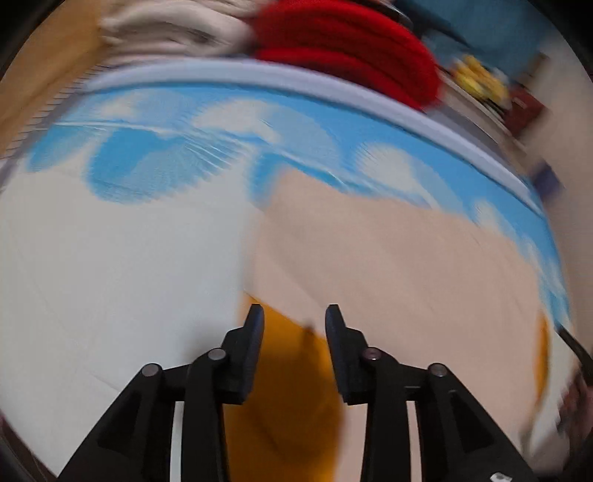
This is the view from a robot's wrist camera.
(1) Which is nearest the camera out of the spot at x=122, y=340 and the spot at x=121, y=212?
Solution: The spot at x=122, y=340.
(2) Between the spot at x=204, y=214 and the spot at x=188, y=116, what's closest to the camera?
Solution: The spot at x=204, y=214.
(3) Is the spot at x=241, y=120 further away from the camera than the spot at x=122, y=170?
Solution: Yes.
(4) Estimate how far from the lens the spot at x=296, y=62 is. In cm, please.
Solution: 46.0 cm.
